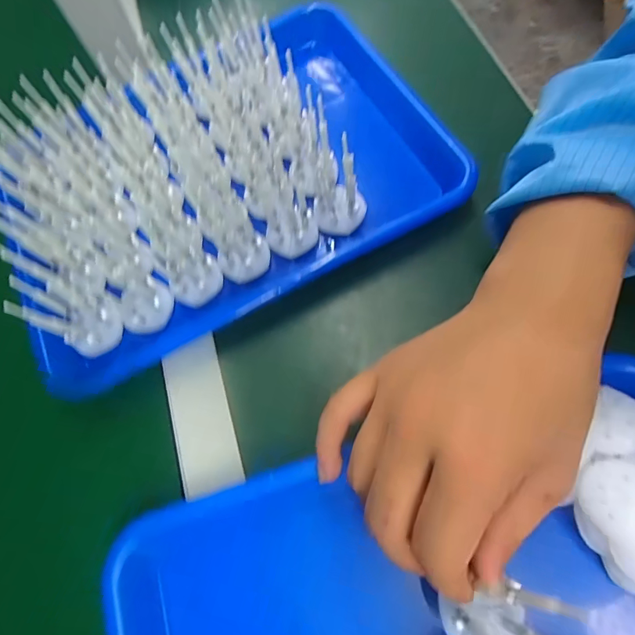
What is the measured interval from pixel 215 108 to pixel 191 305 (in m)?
0.168

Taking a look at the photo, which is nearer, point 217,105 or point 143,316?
point 143,316

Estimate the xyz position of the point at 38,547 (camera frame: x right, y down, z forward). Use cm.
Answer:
(-36.0, 29.5, 53.1)

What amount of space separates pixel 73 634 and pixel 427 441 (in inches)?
21.96

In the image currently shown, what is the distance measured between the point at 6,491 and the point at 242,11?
622mm

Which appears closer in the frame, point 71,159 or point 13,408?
point 71,159

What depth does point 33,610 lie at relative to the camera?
0.482 metres

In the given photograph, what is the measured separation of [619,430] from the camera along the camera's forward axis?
22.4 centimetres

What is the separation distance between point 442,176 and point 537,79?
1.189m

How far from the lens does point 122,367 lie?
0.275 metres

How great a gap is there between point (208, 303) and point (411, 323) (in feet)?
0.519

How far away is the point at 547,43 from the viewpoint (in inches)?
51.00

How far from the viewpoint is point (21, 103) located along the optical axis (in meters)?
0.304

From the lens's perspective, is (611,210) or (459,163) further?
(459,163)

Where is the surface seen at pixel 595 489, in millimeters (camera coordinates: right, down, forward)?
(140, 87, 213)

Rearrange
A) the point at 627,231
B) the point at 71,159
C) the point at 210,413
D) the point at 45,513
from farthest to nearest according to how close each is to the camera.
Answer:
the point at 45,513 → the point at 71,159 → the point at 210,413 → the point at 627,231

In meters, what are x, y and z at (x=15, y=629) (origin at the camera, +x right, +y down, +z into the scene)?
(-0.336, 0.347, 0.460)

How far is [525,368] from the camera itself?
0.179m

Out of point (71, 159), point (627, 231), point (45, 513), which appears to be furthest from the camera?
point (45, 513)

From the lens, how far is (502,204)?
250mm

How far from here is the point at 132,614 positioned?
220 mm

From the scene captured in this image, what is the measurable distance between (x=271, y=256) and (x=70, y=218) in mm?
155

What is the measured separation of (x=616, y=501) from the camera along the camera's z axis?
0.209 meters
